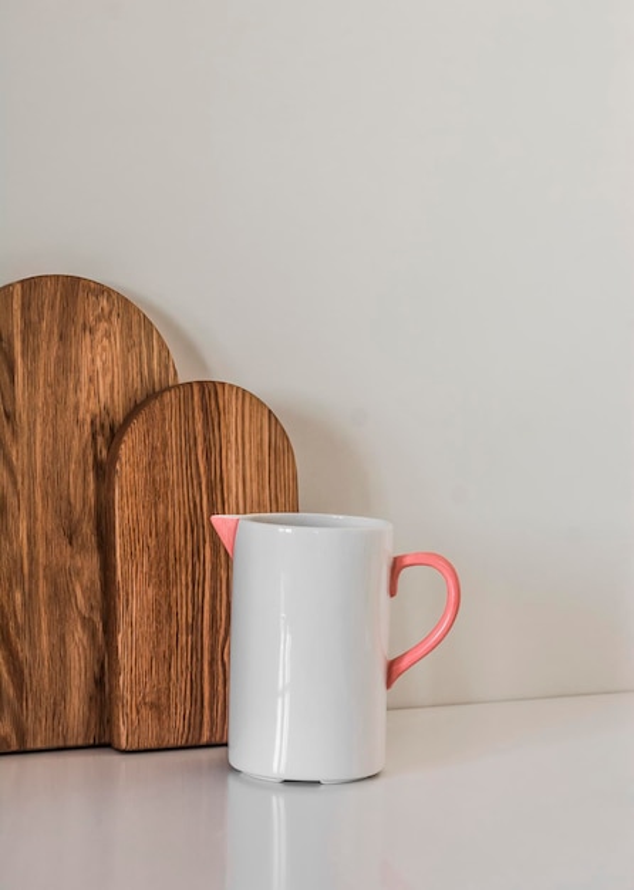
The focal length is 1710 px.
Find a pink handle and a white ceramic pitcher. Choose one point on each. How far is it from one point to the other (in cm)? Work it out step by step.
Pink handle: at (445, 616), depth ≈ 129.3 cm
White ceramic pitcher: at (314, 641), depth ≈ 123.0 cm
Difference across the image ≈ 9.9 cm
Depth difference = 129.3 − 123.0 = 6.3 cm
Total distance = √(difference across the image² + depth difference²) = √(9.9² + 6.3²) = 11.7 cm
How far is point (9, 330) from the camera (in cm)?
131.0
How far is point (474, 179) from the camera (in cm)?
152.2
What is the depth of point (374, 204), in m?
1.478
